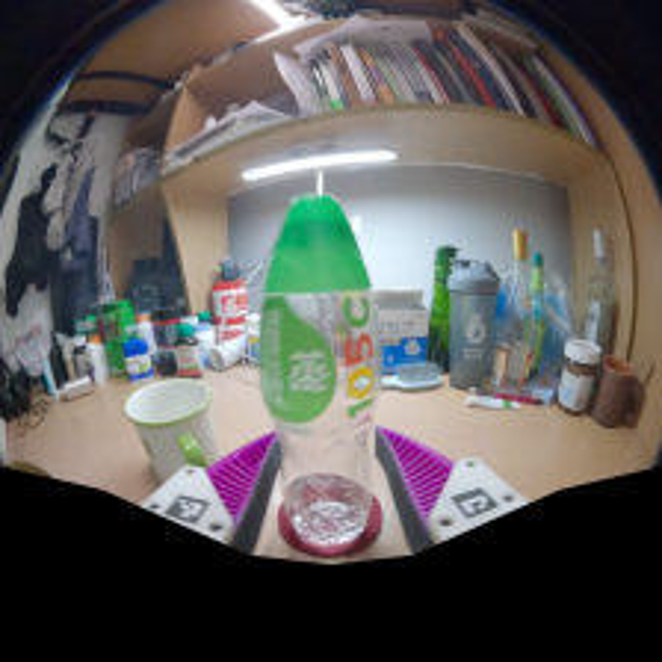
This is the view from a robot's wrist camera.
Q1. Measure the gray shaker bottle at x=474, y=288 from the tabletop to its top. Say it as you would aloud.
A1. Twenty centimetres.

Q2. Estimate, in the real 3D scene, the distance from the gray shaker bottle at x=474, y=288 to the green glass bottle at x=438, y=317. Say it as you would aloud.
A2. Thirteen centimetres.

